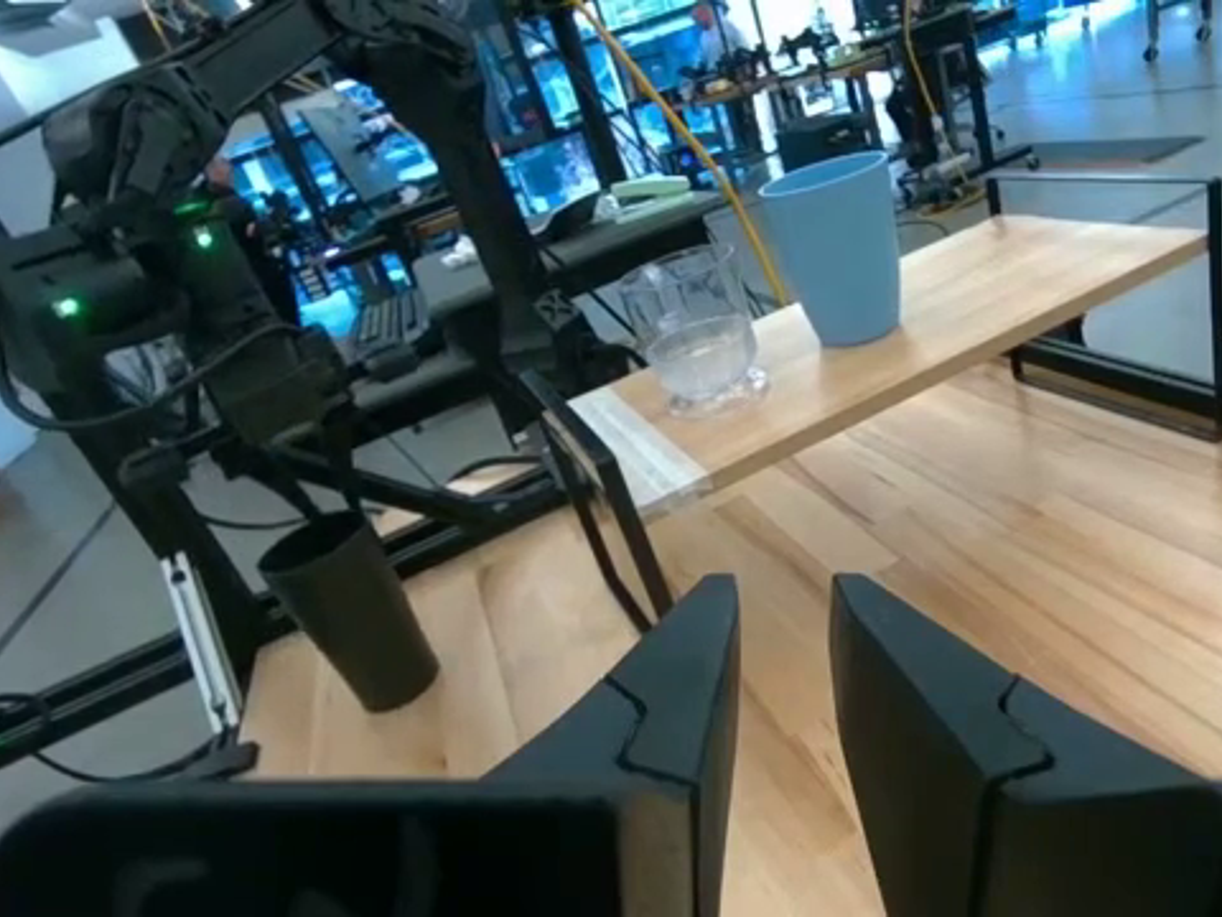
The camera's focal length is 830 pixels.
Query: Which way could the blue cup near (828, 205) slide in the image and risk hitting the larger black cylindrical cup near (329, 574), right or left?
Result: left
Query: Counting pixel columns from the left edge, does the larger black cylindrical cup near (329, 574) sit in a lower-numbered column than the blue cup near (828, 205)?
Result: yes
